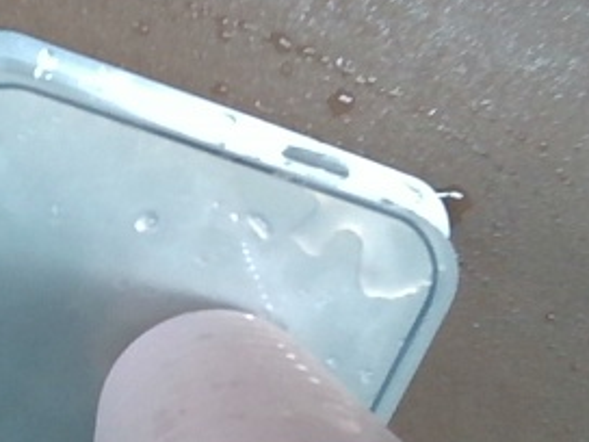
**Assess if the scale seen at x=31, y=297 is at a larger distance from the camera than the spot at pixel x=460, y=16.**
No

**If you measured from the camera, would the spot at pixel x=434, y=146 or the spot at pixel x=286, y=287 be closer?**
The spot at pixel x=286, y=287

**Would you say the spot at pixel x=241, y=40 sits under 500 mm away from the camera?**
Yes

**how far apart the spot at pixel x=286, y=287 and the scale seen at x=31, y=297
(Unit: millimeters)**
About 64 mm

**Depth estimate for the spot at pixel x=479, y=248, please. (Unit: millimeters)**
About 270 mm

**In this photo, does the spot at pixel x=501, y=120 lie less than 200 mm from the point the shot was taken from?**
No

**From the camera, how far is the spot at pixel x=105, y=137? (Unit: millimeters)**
About 192 mm

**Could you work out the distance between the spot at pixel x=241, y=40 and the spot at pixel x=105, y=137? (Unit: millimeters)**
About 57 mm

